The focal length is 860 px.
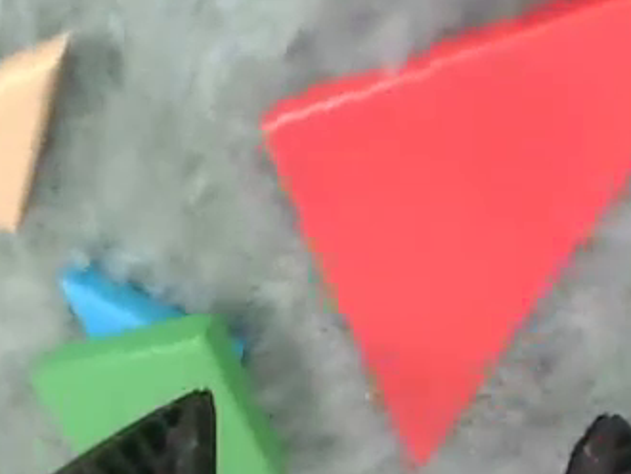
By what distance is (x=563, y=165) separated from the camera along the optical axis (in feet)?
0.407

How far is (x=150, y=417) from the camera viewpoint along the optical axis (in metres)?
0.111

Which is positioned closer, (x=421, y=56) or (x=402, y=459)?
(x=421, y=56)

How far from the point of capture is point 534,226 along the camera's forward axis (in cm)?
13.0

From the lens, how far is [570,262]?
5.39 inches

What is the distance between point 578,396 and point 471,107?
5.7 cm

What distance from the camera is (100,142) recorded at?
14.1 cm

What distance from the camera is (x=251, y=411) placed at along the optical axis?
146mm

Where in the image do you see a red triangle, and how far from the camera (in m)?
(496,167), 0.126 m

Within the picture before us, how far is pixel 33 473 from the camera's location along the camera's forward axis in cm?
18.0

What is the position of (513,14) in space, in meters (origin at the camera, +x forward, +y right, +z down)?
(0.121, 0.027, -0.030)

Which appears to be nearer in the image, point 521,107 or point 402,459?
point 521,107

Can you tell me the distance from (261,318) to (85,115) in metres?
0.046

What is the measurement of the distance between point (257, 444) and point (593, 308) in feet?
0.195

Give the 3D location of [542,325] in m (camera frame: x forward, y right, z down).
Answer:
(0.143, 0.037, 0.015)

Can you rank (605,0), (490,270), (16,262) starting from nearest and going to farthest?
1. (605,0)
2. (490,270)
3. (16,262)

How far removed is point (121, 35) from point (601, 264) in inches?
3.22

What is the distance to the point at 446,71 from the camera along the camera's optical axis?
12.0 cm
